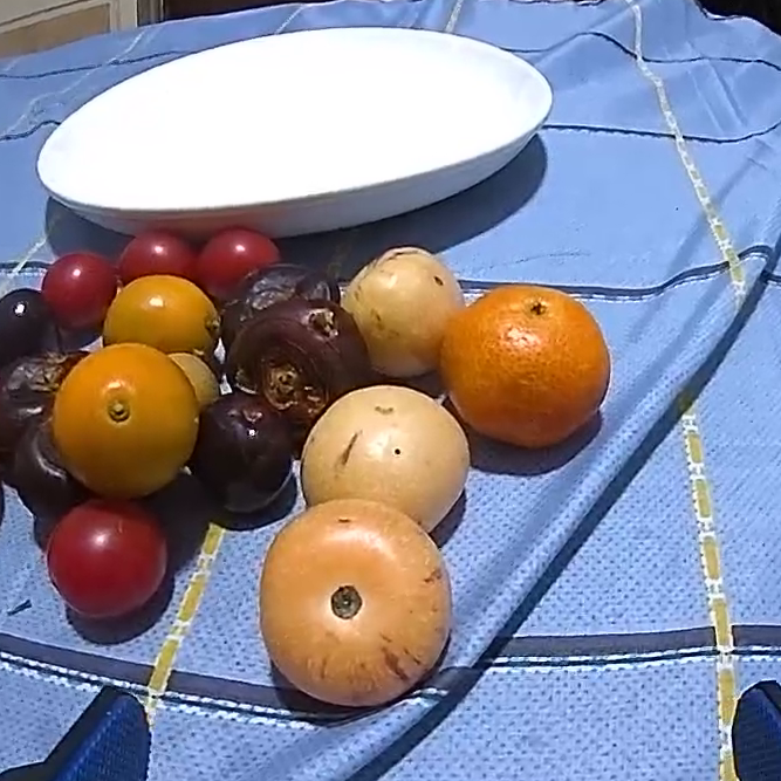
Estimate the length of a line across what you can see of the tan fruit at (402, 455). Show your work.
True size ≈ 3.9 cm
Edges: (309, 435), (467, 469)
Size in pixels = √((467 - 309)² + (469 - 435)²) = 162 px
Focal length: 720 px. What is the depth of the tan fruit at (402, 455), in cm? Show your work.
Depth = focal length · true size / size in pixels = 720 · 3.9 / 162 = 17.3 cm
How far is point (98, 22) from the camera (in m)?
1.071
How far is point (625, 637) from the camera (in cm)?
16.7
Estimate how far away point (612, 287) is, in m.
0.258
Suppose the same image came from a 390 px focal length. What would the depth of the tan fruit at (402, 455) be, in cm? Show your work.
Depth = focal length · true size / size in pixels = 390 · 3.9 / 162 = 9.4 cm
